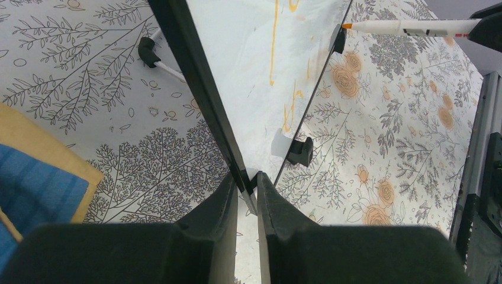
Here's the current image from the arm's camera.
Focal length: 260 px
Prompt: Camera view: the marker @ <415, 28> left or right of the gripper?
Response: right

Prompt: I need the approach-axis distance from the fingertips to the whiteboard @ <266, 36>.
Response: 7mm

Prompt: Tool tip moves 100mm along its heading. Still short of the marker @ <415, 28> afterwards? Return a boolean.
Response: false

Prompt: Looking at the image, how far left or right of the fingertips is the whiteboard @ <266, 36>?
Response: 7mm to the right

